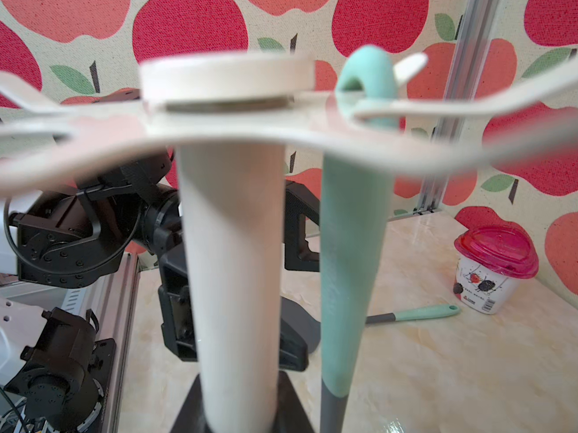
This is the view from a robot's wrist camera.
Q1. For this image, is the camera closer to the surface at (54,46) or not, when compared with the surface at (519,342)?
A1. Yes

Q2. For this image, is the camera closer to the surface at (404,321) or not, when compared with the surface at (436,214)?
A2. Yes

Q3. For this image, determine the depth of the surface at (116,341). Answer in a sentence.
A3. The distance from the camera to the surface at (116,341) is 45.6 centimetres.

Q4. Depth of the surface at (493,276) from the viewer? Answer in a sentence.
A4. In camera coordinates, the surface at (493,276) has a depth of 48.9 centimetres.

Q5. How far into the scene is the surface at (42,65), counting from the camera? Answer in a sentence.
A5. The distance from the camera to the surface at (42,65) comes out to 41.4 centimetres.

